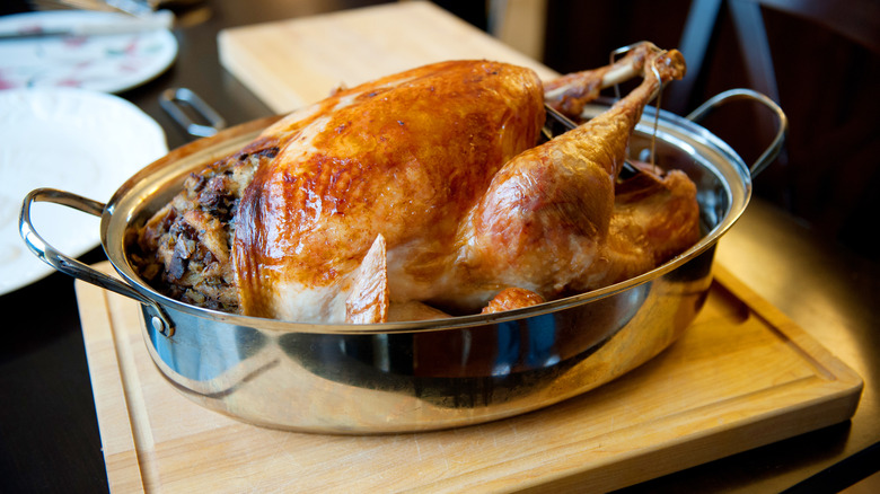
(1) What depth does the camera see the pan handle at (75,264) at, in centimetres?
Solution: 59.6 centimetres
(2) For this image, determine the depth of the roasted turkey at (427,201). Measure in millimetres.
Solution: 643 millimetres
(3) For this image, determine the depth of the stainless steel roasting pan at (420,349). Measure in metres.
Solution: 0.590 metres
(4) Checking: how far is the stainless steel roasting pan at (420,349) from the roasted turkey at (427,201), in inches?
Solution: 3.9 inches
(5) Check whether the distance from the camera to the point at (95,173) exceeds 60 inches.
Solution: No
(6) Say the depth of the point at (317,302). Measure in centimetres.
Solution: 63.4 centimetres
